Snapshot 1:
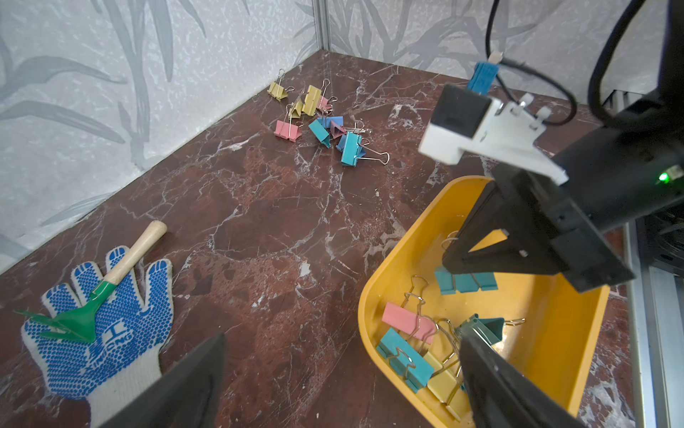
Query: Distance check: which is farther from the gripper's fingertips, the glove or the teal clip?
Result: glove
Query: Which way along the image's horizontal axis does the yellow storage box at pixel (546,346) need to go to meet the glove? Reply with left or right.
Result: left
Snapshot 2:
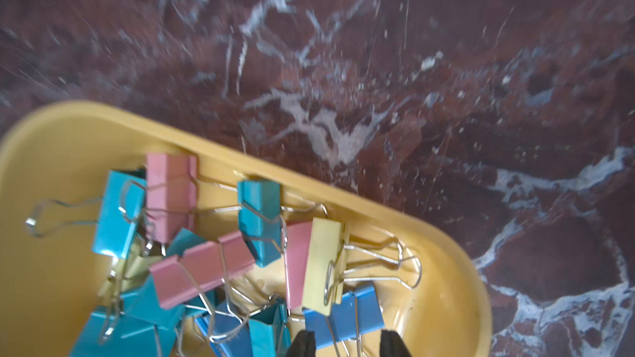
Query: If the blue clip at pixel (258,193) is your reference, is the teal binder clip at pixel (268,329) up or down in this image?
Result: down
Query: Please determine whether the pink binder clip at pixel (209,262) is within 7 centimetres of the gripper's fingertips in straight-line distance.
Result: no
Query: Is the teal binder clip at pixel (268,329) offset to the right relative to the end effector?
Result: no
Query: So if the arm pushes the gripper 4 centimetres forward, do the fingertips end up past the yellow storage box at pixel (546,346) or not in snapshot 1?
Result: no
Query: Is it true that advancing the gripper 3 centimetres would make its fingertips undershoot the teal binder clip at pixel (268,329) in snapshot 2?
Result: yes
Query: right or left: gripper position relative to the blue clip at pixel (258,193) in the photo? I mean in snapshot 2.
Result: right
